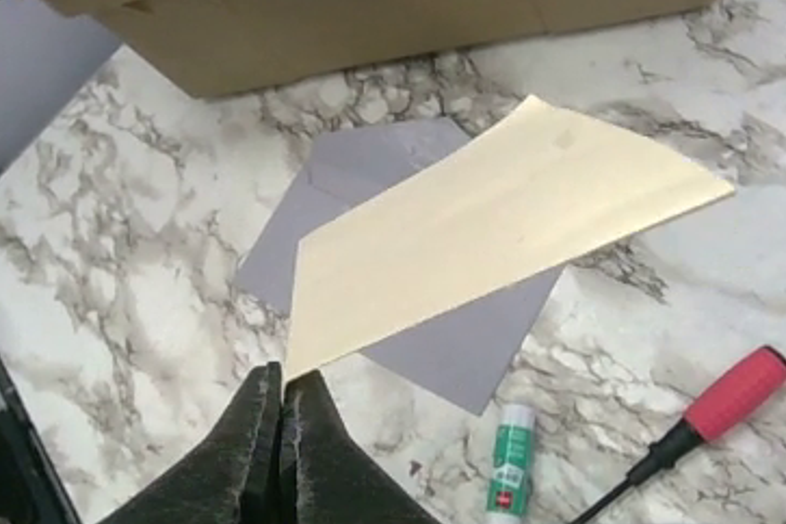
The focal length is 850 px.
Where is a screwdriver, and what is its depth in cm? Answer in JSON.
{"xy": [754, 380], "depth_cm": 41.6}
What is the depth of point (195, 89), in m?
0.70
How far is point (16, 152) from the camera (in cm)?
87.9
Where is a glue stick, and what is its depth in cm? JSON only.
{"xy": [507, 494], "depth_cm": 45.3}
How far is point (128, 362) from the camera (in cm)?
64.8
